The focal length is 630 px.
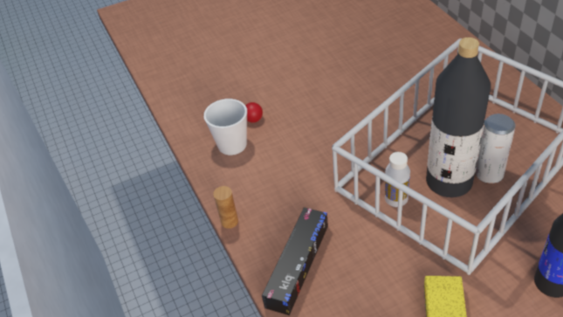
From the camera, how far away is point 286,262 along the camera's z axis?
1.039 m

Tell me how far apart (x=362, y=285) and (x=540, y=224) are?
0.338m

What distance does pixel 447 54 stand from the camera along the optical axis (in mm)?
1262

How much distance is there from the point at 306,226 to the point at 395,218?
16.8 cm

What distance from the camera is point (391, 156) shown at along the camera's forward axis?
109.3cm

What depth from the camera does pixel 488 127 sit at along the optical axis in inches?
42.57

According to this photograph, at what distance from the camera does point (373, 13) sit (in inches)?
62.49

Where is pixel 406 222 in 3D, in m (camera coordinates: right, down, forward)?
(0.224, 0.114, 1.122)

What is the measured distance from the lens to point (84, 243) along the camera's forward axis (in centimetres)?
179.3

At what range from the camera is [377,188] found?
1.080 metres

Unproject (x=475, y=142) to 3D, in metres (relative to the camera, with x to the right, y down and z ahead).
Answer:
(0.329, -0.027, 1.060)

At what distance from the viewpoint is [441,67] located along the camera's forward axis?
141.5cm

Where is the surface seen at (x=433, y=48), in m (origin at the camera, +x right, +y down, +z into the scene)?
(0.354, -0.256, 1.466)

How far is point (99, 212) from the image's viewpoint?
2.461 meters
